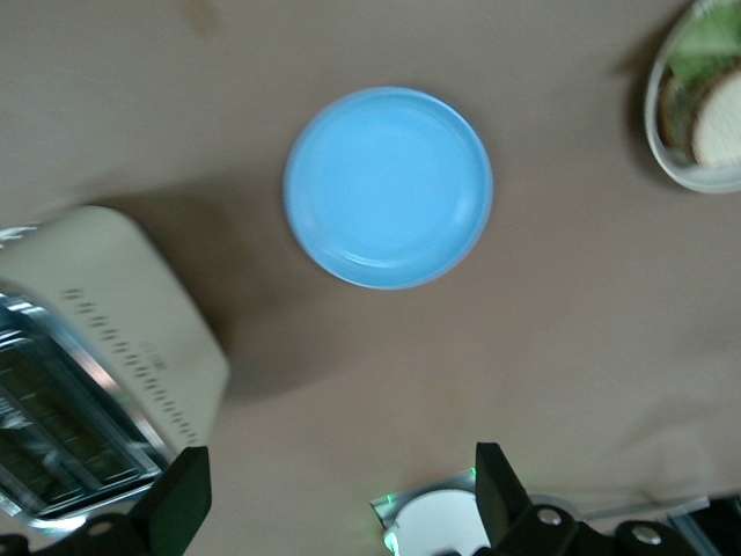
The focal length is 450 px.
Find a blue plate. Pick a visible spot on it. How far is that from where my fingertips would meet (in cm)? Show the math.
Where the fingertips would meet: at (346, 452), depth ≈ 16.4 cm
Blue plate: at (388, 187), depth ≈ 45.0 cm
Forward = object depth - fingertip depth = 45.0 - 16.4 = 28.6 cm
Right of the fingertips ≈ 2.5 cm
Down from the fingertips ≈ -15.8 cm
Total distance = sqrt(forward^2 + right^2 + down^2) = sqrt(28.6^2 + 2.5^2 + (-15.8)^2) = 32.8 cm
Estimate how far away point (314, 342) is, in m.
0.535
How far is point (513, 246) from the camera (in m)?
0.499
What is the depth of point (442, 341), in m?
0.549
